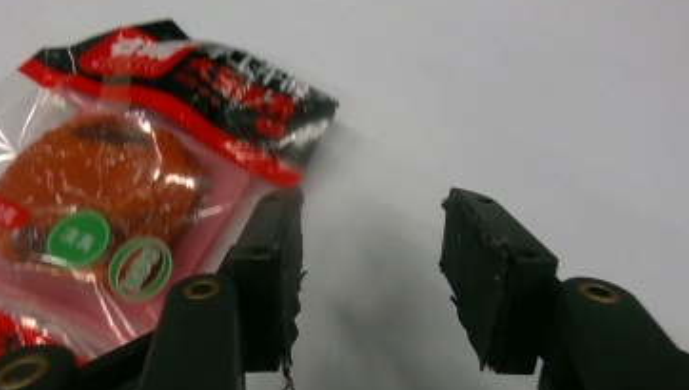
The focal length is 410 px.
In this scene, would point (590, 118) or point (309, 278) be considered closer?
point (309, 278)

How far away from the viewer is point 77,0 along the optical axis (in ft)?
0.675

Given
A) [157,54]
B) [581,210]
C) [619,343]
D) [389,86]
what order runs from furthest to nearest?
[389,86] > [581,210] > [157,54] > [619,343]

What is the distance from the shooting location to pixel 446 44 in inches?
8.68

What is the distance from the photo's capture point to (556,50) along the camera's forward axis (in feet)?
0.752

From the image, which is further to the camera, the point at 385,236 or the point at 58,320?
the point at 385,236

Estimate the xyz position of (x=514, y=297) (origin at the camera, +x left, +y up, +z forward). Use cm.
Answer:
(-3.0, -1.8, 7.4)

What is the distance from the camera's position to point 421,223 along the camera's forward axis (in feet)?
0.528

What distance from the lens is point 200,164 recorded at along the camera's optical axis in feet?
0.464

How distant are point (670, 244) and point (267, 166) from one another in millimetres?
165

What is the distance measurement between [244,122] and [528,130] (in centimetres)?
13.0

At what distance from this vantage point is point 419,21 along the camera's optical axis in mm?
229

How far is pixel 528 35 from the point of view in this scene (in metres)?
0.233

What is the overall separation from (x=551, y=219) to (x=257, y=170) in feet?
0.389

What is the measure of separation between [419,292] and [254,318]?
0.084m

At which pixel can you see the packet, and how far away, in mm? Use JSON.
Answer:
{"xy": [109, 204], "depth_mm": 126}

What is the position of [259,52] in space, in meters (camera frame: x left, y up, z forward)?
(0.041, 0.069, 0.201)

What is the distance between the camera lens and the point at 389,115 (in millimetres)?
189
